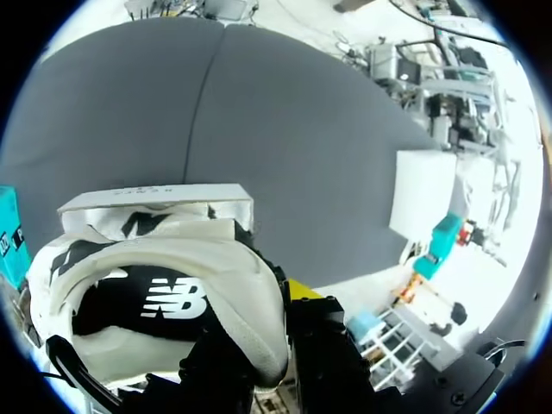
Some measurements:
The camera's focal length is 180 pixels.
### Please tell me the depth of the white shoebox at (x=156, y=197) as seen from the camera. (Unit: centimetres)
24.0

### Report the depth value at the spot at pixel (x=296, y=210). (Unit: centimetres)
43.1

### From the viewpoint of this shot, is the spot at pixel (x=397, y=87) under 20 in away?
No

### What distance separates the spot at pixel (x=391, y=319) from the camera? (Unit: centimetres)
309.5

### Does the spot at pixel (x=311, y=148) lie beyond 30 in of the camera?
No

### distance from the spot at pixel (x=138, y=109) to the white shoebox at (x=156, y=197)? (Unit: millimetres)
180

